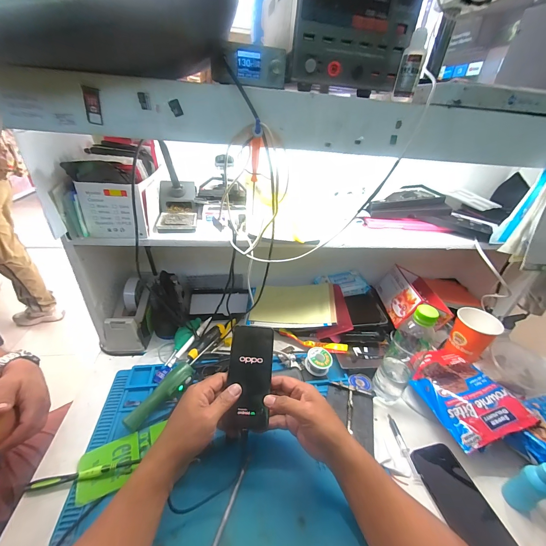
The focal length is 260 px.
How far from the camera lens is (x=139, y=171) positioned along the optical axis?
0.430m

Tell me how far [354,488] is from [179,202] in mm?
577

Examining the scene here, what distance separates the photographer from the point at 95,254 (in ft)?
1.706

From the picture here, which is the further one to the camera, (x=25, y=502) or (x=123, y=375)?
(x=123, y=375)

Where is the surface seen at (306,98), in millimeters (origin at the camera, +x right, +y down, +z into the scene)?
(36, -193, 289)

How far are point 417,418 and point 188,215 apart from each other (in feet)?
1.971

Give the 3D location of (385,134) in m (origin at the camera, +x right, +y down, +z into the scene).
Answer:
(0.137, -0.169, 0.319)

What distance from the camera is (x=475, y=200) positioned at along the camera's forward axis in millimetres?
580

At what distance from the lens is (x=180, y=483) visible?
0.393m

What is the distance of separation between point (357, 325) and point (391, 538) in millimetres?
411

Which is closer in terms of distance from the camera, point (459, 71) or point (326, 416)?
point (326, 416)

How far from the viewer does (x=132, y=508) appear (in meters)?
0.300

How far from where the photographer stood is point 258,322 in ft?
2.103

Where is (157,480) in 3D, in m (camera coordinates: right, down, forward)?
(-0.142, 0.254, 0.321)

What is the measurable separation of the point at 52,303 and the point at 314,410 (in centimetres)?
186.6

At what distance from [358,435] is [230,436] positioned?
227 mm

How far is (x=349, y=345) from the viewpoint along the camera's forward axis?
0.629 meters

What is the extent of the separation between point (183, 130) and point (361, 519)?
52.4cm

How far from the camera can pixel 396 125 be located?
0.316 meters

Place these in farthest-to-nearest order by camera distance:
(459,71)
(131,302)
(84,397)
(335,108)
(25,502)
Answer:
(459,71) > (131,302) > (84,397) > (25,502) > (335,108)

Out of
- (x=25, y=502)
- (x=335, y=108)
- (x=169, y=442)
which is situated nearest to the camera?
(x=335, y=108)

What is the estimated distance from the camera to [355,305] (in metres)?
0.721

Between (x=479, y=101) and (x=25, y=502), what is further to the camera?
(x=25, y=502)
